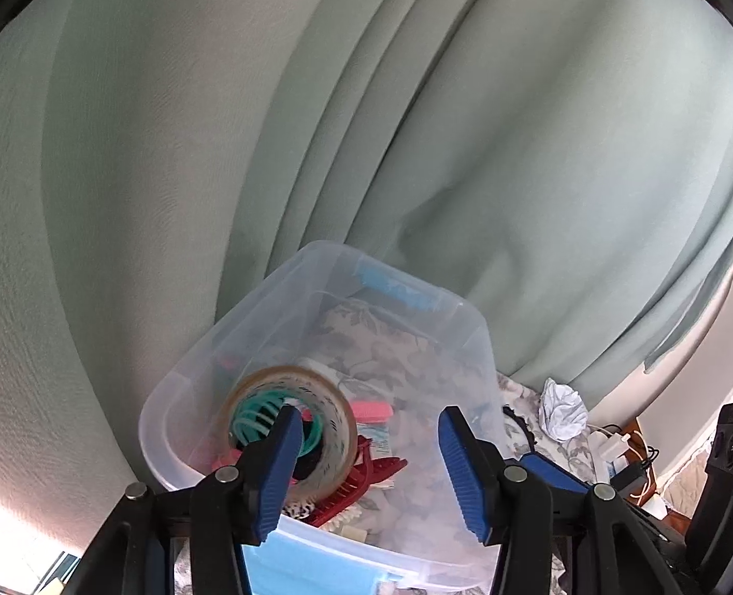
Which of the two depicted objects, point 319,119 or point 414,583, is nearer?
point 414,583

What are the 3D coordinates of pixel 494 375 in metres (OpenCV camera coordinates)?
(0.110, 0.065, 0.251)

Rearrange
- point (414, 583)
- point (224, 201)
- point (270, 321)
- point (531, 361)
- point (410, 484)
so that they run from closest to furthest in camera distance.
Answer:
point (414, 583)
point (224, 201)
point (270, 321)
point (410, 484)
point (531, 361)

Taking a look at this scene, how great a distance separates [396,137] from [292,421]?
1.332 feet

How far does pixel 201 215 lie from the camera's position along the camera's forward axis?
0.468 feet

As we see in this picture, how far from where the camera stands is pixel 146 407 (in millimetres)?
122

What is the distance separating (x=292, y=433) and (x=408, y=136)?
41.1 cm

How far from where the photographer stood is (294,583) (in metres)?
0.100

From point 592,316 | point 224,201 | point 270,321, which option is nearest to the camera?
point 224,201

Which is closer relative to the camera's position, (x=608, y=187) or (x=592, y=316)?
(x=608, y=187)

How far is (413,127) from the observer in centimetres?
39.0

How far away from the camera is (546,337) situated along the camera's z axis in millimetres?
485

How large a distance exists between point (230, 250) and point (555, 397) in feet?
1.777

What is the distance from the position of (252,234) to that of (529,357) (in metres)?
0.490

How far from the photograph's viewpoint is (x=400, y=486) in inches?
11.87

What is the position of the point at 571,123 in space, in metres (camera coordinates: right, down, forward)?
(0.280, -0.250, 0.326)

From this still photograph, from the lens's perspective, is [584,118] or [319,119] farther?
[584,118]

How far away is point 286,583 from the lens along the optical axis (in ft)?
0.325

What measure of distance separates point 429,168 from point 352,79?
0.633 ft

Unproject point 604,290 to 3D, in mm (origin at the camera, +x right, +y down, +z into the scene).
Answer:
(377, -22, 405)

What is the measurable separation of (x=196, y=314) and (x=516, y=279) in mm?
445

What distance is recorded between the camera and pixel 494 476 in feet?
0.233

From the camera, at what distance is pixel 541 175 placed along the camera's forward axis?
380 millimetres
